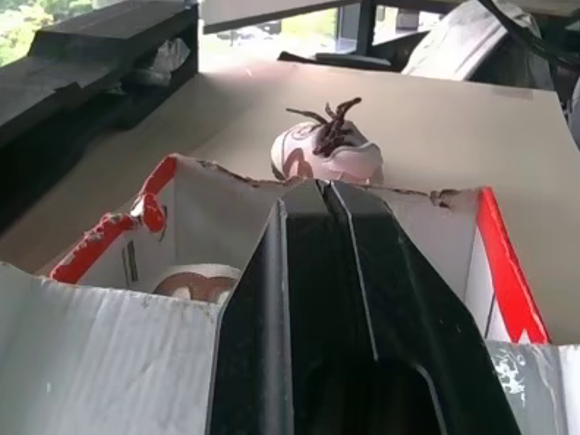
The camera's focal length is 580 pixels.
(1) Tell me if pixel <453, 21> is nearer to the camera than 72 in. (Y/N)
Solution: Y.
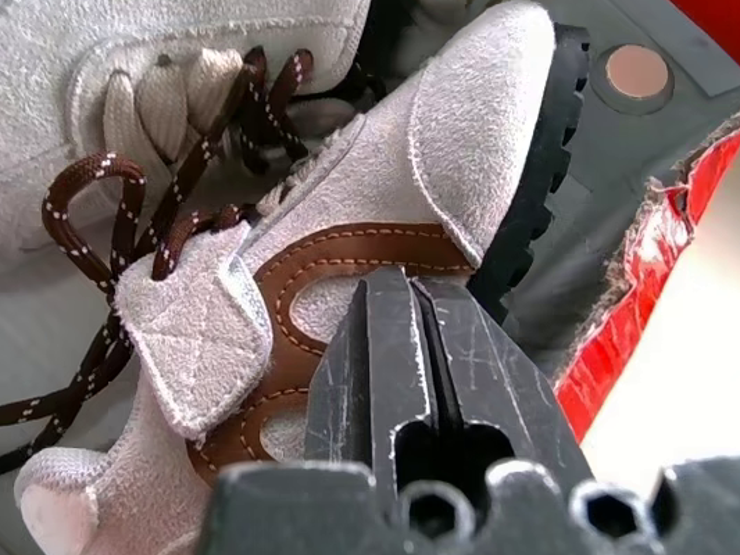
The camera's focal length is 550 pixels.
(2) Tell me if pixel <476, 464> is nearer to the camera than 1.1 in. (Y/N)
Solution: N.
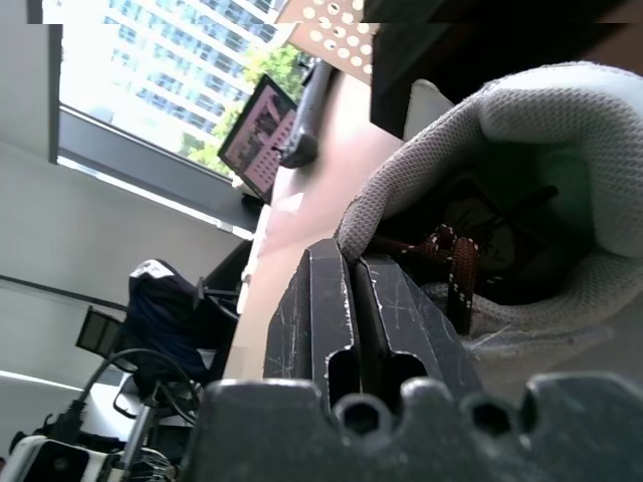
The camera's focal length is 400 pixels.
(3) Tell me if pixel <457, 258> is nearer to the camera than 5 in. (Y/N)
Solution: Y.
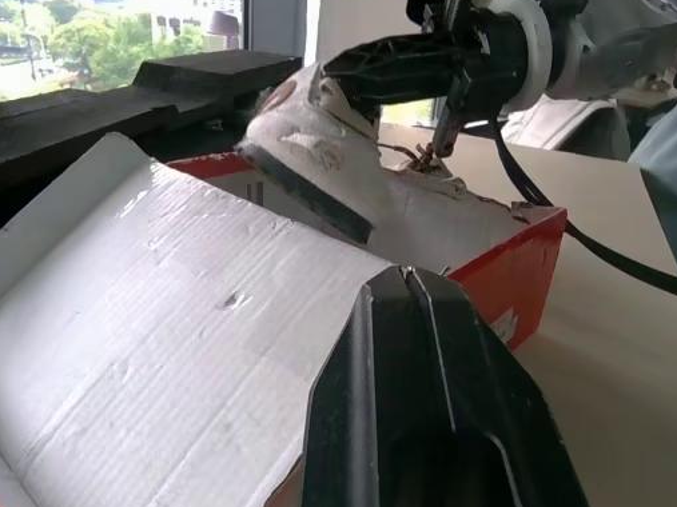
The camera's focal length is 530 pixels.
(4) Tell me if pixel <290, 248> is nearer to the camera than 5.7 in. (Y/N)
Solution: N.
